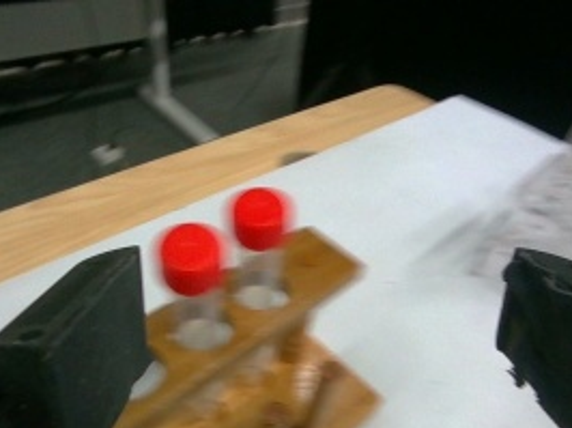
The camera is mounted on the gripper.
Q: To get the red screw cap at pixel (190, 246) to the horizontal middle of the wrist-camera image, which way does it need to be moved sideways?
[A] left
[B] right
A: [B] right
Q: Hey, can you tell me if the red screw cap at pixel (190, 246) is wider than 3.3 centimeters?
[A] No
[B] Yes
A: [A] No
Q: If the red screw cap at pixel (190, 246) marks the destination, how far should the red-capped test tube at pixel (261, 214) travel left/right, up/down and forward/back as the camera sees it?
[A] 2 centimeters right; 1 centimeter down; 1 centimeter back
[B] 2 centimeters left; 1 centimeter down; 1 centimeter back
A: [B] 2 centimeters left; 1 centimeter down; 1 centimeter back
